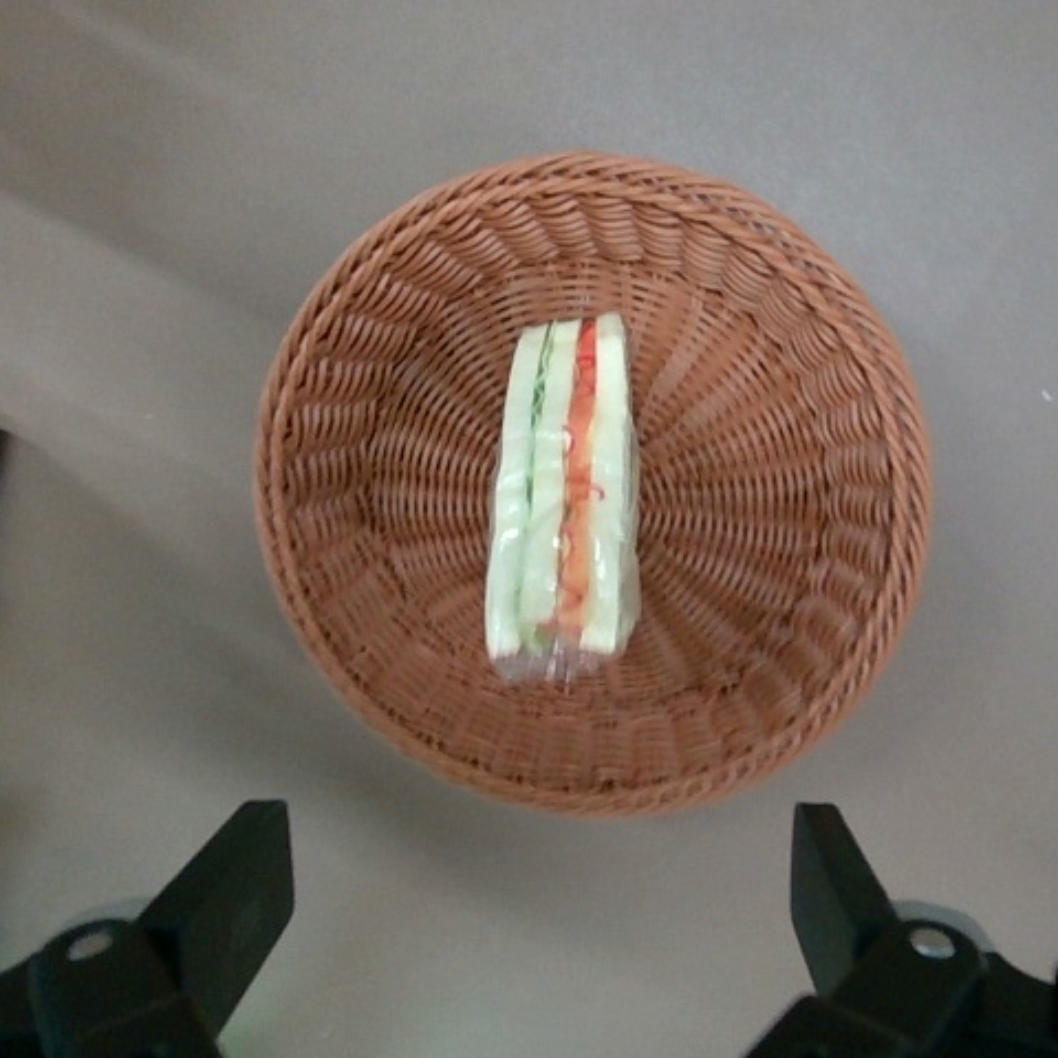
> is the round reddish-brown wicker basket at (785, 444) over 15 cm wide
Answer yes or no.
Yes.
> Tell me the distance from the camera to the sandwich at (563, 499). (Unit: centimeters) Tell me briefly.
Approximately 32.5 cm.
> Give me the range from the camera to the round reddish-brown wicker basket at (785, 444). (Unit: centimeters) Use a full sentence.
The camera is 38.9 cm from the round reddish-brown wicker basket at (785, 444).
